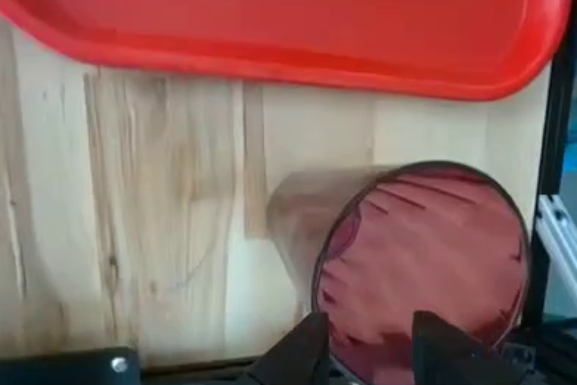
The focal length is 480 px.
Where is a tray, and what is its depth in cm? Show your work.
Position in the image: (452, 40)
Edge pixels: (42, 41), (558, 41)
Size in the image = 558 - 42 = 516 px
Real size ~ 31.9 cm
Depth = focal length * real size / size in the image = 480 * 31.9 / 516 = 29.7 cm
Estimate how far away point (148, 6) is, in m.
0.26
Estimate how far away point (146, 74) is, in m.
0.27
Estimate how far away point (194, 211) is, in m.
0.30
